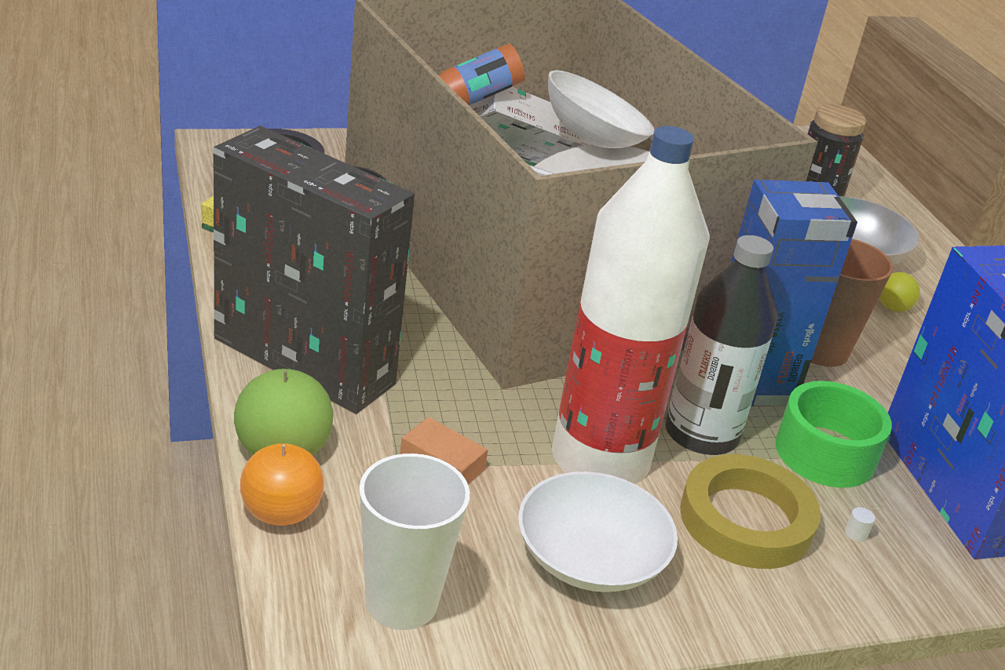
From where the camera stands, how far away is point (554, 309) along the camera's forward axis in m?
1.137

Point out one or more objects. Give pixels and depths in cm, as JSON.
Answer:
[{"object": "bottle", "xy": [725, 353], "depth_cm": 106.3}]

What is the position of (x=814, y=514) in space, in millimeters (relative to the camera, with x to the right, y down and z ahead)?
(258, 148, 1042)

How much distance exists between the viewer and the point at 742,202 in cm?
117.1

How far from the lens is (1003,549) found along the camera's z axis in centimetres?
105.8

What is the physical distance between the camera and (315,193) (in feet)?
3.335

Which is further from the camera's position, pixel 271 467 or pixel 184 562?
pixel 184 562

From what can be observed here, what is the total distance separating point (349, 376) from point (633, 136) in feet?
1.282

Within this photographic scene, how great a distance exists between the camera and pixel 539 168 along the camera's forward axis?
130.0 centimetres

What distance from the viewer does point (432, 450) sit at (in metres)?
1.046

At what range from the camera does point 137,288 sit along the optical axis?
226.7 cm

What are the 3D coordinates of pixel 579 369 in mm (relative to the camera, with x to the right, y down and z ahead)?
(62, 28, 1027)

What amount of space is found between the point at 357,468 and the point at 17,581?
0.849 m

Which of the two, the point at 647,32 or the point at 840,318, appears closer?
the point at 840,318

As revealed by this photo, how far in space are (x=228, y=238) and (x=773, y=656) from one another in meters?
0.570

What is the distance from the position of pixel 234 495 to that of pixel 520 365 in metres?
0.292

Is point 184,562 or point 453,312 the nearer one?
point 453,312

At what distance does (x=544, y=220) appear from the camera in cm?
107.0
